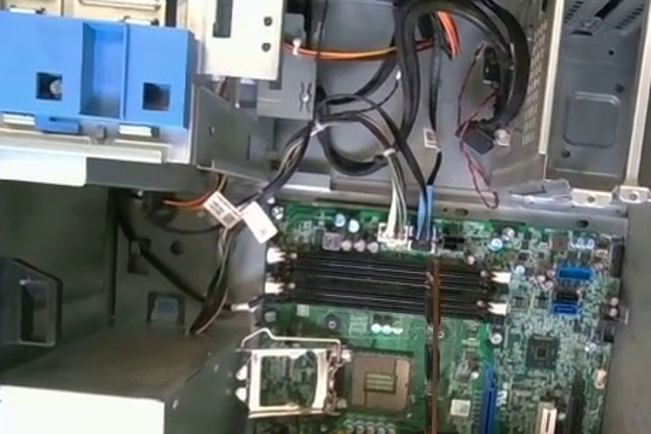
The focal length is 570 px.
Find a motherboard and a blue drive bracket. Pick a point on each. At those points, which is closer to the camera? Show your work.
Motherboard: pixel (530, 306), depth ≈ 38.7 cm
Blue drive bracket: pixel (59, 70), depth ≈ 22.1 cm
Depths: 22.1 < 38.7
Answer: blue drive bracket
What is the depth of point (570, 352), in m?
0.391
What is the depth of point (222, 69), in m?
0.229
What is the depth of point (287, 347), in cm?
37.6
